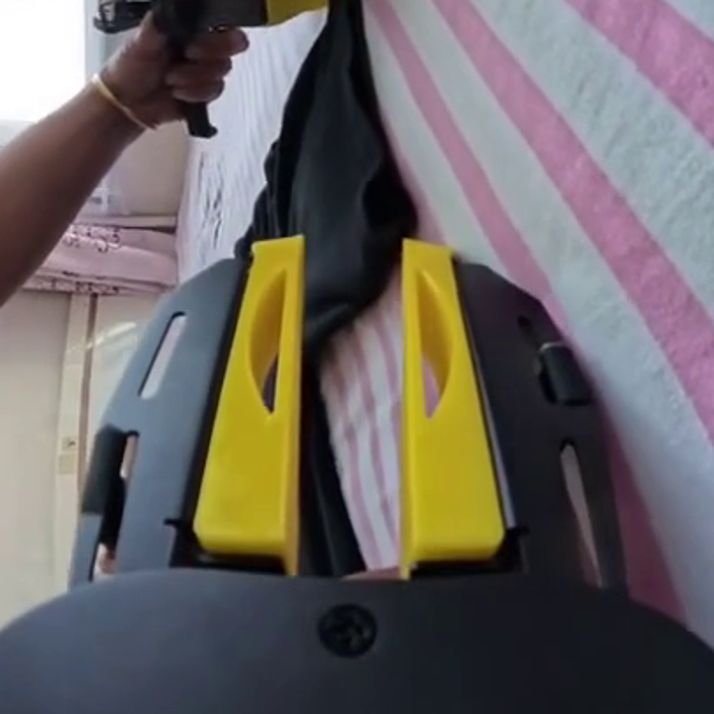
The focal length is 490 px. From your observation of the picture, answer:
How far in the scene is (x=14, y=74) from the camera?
1326 millimetres

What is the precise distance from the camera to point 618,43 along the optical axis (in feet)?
0.23

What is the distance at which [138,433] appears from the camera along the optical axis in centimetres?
7.6

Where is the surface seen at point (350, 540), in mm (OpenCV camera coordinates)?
(-3, 92, 241)

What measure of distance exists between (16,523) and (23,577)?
0.621 feet

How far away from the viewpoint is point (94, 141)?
292mm

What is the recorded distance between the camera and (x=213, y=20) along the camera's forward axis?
0.24m

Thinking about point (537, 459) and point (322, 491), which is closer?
point (537, 459)

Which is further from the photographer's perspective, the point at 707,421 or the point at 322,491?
the point at 322,491

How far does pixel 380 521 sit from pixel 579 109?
17.8cm

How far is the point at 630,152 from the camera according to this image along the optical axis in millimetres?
74

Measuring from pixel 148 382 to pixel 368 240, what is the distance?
11.1 centimetres

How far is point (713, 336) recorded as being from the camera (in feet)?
0.21

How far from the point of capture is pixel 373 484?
0.22 m

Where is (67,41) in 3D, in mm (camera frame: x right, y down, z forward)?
(-1028, -1038, 1280)

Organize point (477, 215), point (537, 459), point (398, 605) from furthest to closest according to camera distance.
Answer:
point (477, 215) > point (537, 459) > point (398, 605)

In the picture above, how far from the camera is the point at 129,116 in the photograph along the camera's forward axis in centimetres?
30.1

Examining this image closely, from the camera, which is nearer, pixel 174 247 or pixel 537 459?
pixel 537 459

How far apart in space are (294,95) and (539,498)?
0.28 metres

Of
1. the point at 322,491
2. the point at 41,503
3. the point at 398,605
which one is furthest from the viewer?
the point at 41,503

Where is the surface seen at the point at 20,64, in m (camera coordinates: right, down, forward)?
(-1.238, -0.982, 1.296)

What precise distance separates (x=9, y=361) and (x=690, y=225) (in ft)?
6.98

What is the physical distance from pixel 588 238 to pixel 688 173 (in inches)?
1.03
